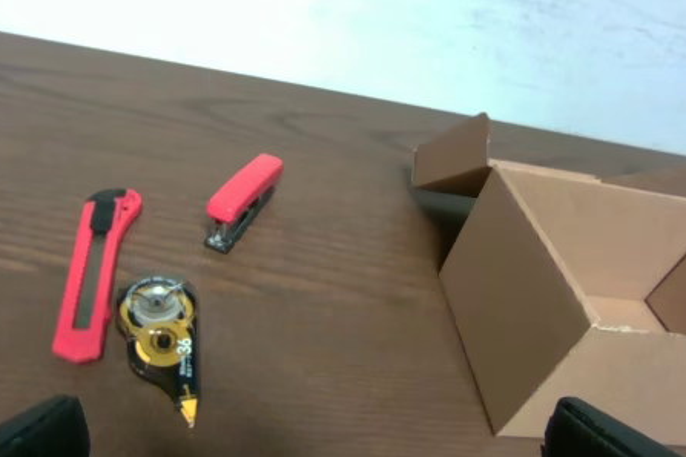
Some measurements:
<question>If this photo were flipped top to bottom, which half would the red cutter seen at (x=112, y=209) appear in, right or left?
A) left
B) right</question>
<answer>A)</answer>
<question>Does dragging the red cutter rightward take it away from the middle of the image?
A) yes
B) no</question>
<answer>B)</answer>
